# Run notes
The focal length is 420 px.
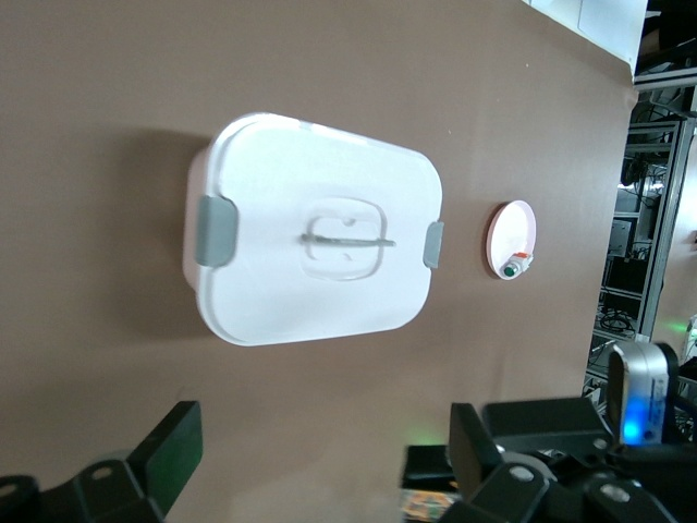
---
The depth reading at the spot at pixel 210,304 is 15.8 inches.
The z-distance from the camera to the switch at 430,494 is 8.6 inches.
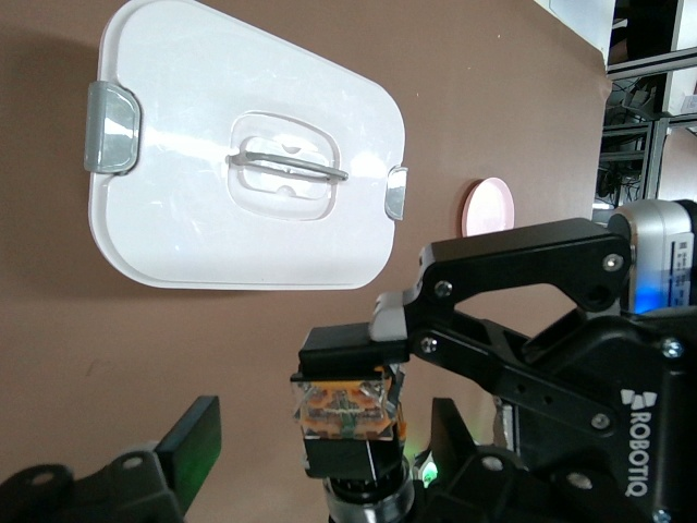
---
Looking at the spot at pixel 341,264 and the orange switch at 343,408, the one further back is the spot at pixel 341,264.
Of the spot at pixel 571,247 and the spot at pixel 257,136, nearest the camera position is the spot at pixel 571,247.
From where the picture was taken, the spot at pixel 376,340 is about 5.3 inches away.
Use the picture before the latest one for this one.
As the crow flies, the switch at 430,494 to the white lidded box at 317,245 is 11.6 inches.
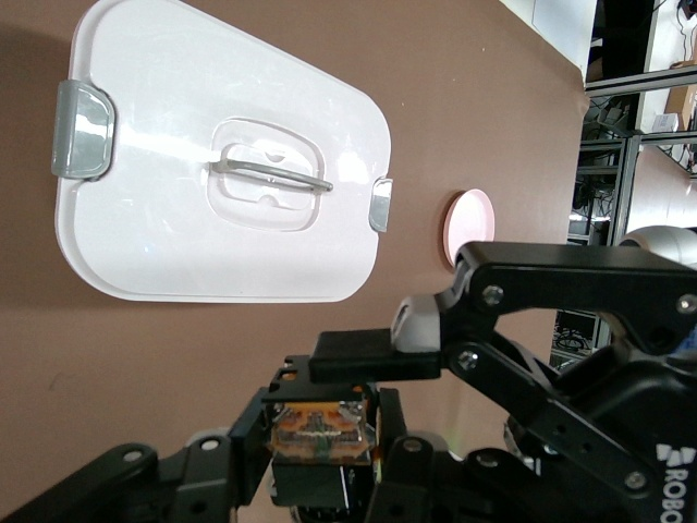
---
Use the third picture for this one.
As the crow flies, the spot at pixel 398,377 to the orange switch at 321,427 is 1.1 inches.
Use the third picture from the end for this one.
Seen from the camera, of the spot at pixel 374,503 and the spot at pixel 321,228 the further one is the spot at pixel 374,503.
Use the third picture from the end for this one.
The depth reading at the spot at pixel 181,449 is 5.3 inches.
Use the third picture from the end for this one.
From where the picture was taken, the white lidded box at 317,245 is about 18.3 inches away.
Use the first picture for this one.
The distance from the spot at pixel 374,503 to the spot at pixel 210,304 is 25.8 inches.
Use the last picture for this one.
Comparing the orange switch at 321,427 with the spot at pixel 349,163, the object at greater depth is the spot at pixel 349,163.
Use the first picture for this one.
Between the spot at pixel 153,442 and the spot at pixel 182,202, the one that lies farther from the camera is the spot at pixel 182,202.
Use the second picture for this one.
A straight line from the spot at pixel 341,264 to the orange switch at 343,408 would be 12.9 inches long.
